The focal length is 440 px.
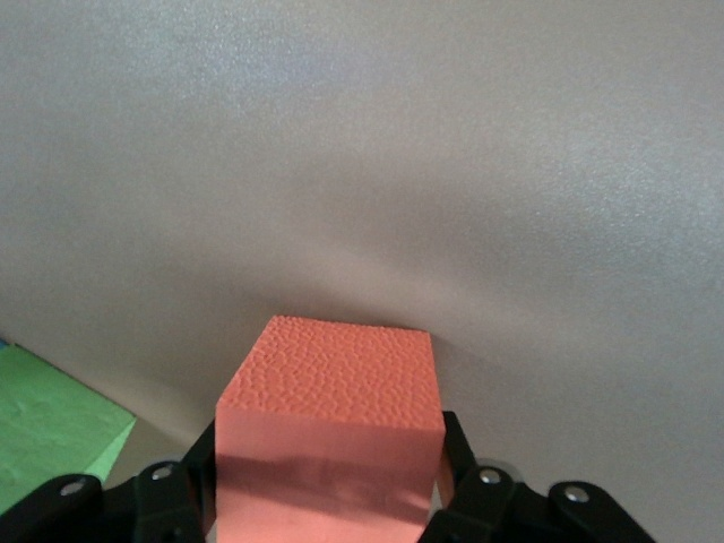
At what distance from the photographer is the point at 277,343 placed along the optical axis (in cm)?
14.9

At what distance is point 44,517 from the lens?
0.304 ft

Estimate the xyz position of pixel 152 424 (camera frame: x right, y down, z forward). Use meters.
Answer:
(-0.093, 0.065, 0.190)

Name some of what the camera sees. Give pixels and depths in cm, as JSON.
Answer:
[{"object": "green block", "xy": [45, 424], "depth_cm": 16.3}]

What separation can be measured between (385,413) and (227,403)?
4.3 cm

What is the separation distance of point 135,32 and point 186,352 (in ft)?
0.382

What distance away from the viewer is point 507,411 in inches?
6.87

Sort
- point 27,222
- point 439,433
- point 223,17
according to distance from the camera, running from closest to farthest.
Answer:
point 439,433 → point 223,17 → point 27,222

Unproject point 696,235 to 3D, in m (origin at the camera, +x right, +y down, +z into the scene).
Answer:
(0.113, -0.014, 0.149)

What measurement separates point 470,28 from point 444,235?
0.216 feet

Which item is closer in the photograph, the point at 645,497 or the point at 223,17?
the point at 223,17

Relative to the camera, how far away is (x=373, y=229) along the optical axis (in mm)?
156

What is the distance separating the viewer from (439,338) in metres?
0.167

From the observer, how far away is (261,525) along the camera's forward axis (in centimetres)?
12.5

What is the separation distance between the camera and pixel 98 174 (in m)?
0.158

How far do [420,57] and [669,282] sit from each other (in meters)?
0.116

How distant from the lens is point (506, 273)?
158 mm

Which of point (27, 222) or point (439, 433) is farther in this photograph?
point (27, 222)
